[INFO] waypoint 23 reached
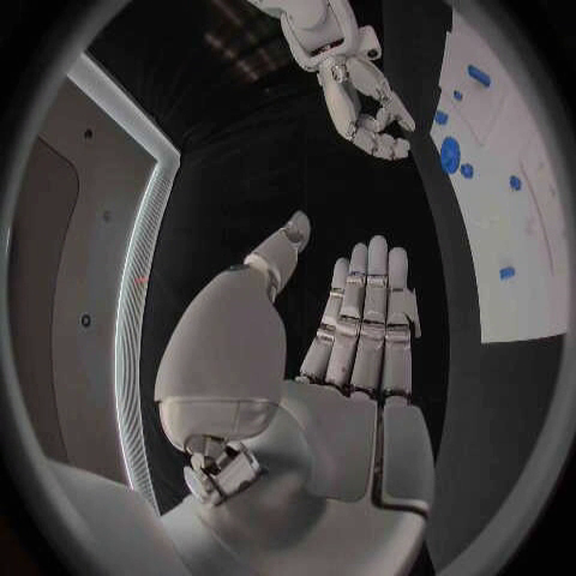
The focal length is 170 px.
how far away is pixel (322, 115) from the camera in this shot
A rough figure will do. ~73 centimeters
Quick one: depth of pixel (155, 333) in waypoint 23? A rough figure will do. ~71 centimeters
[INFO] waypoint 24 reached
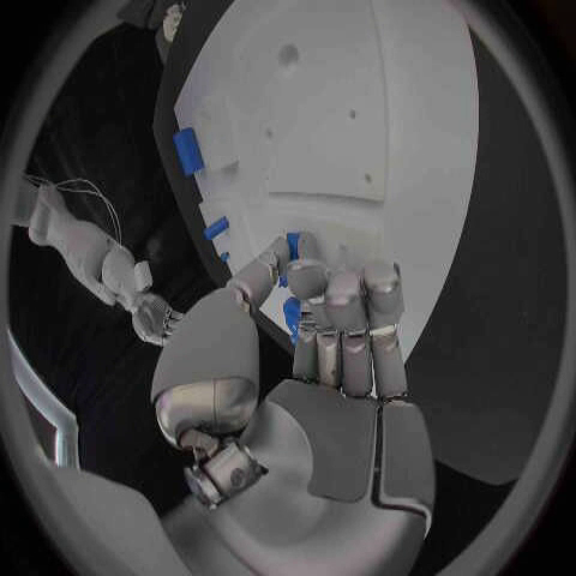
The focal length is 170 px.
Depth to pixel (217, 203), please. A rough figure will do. ~22 centimeters
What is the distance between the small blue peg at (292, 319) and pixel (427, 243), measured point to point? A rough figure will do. ~17 centimeters
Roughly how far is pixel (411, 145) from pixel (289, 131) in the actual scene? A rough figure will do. ~8 centimeters
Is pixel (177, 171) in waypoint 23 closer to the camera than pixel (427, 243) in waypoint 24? Nope
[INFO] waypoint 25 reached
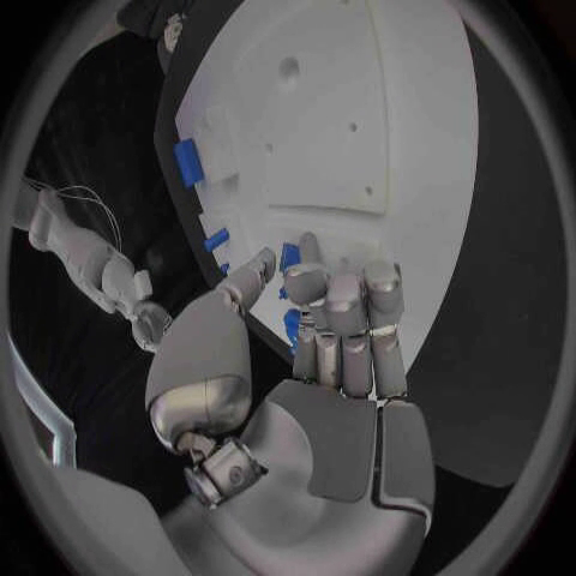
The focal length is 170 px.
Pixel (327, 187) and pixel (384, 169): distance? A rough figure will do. ~4 centimeters
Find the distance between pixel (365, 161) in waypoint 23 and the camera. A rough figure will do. ~60 centimeters
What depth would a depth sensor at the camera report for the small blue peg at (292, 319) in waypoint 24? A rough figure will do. ~22 centimeters
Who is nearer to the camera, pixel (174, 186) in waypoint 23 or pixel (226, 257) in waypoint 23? Pixel (226, 257) in waypoint 23
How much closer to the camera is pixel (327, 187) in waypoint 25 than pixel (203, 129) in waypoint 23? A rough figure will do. 82 centimeters
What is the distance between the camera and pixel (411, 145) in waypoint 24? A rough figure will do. ~6 centimeters
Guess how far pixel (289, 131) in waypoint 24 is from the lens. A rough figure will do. ~10 centimeters
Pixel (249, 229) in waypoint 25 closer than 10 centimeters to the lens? Nope
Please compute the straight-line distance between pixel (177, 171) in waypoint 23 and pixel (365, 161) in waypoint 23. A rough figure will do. ~136 centimeters
